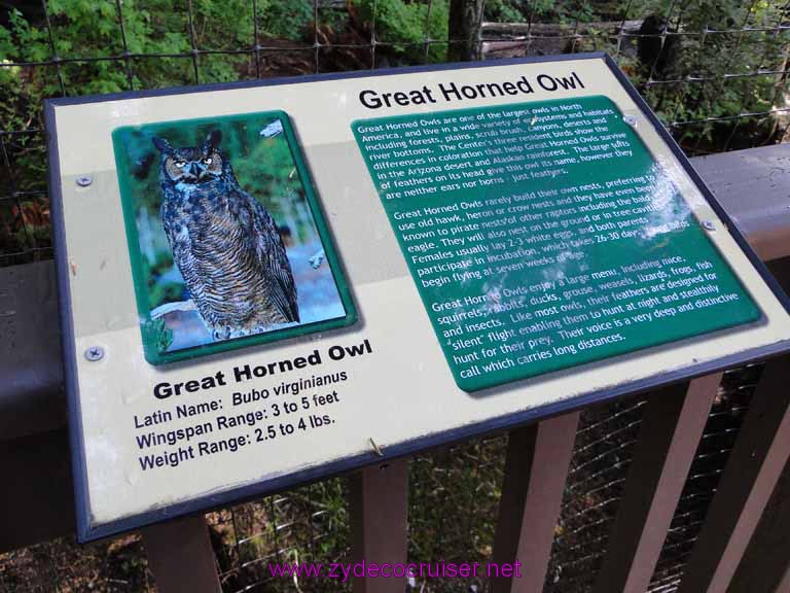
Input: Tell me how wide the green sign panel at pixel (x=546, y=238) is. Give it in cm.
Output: 27.9 centimetres
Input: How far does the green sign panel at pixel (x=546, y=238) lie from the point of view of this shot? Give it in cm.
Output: 89.2 centimetres
